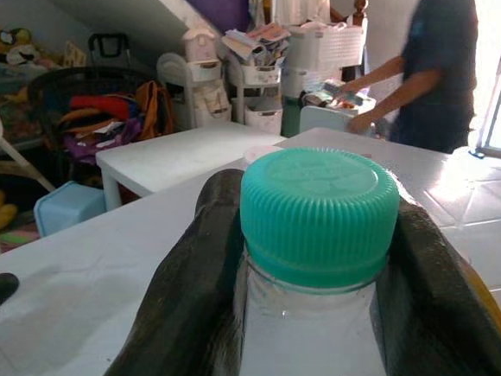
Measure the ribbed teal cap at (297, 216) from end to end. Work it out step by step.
Actual size ≈ 2.9 cm
Edge pixels: (240, 213), (395, 223)
Size in pixels = √((395 − 240)² + (223 − 213)²) = 155 px
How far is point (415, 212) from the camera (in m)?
0.074
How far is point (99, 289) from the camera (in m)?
0.320
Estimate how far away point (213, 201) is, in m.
0.074
